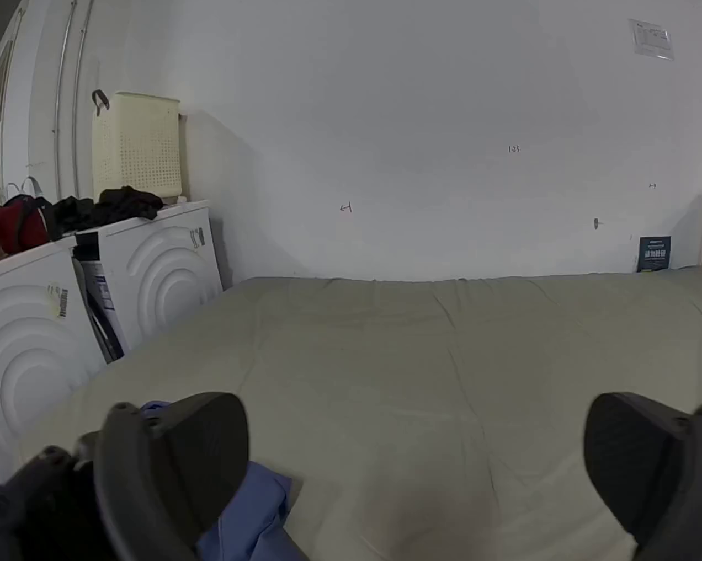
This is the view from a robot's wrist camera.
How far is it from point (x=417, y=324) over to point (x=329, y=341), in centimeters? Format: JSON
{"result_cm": 22.9}

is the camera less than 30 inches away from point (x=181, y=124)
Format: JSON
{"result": false}

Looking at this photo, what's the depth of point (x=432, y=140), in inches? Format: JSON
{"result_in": 40.9}

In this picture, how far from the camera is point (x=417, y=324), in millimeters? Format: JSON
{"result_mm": 801}

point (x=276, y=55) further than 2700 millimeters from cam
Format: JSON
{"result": false}

